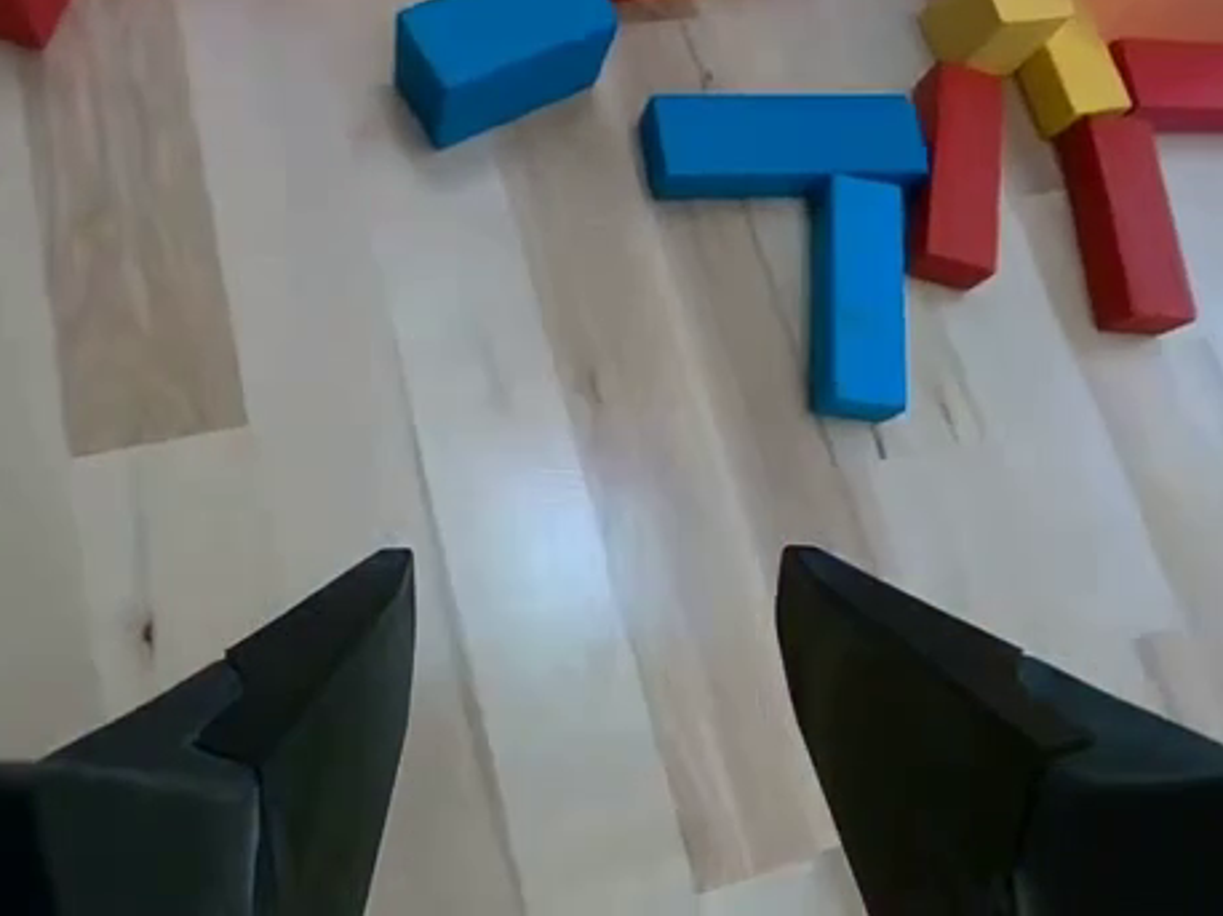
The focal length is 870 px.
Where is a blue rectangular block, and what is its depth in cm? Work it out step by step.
Pixel: (858, 340)
Opposite edges: (813, 299), (903, 299)
Span in pixels = 903 - 813 = 90 px
Actual span ≈ 2.7 cm
Distance from the camera = focal length · actual span / span in pixels = 870 · 2.7 / 90 = 26.1 cm
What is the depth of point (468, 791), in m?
0.218
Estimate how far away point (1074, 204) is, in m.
0.298
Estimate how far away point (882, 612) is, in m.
0.083
